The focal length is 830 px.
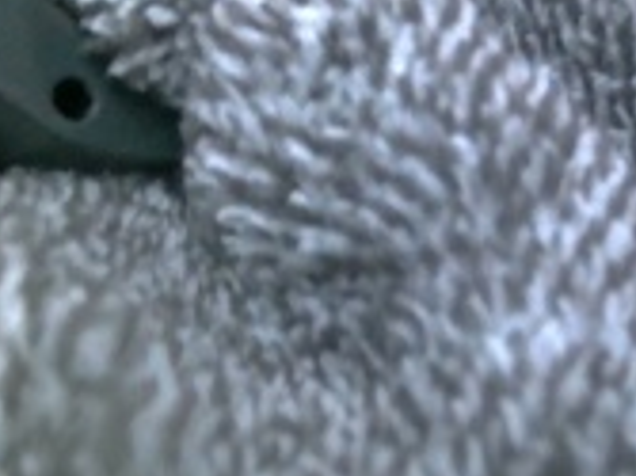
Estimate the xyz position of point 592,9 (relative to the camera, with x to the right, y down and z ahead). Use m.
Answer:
(0.023, -0.019, 0.066)

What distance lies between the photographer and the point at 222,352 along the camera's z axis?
56 millimetres

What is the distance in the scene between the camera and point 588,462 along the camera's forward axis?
0.05m

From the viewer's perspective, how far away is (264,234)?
2.28 inches

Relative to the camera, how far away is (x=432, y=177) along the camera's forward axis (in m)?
0.06

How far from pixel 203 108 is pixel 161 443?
0.02 m

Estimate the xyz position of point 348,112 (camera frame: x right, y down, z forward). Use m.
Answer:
(0.002, -0.009, 0.057)

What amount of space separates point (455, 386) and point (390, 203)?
1.3cm

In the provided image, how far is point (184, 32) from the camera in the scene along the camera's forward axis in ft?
0.20

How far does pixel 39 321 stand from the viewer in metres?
0.05

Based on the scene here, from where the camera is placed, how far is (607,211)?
5.5 centimetres

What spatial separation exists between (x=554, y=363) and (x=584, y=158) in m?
0.02

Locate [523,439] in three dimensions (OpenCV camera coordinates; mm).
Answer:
(13, 12, 50)

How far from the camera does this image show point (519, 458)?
0.05 metres

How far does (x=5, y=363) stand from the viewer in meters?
0.05
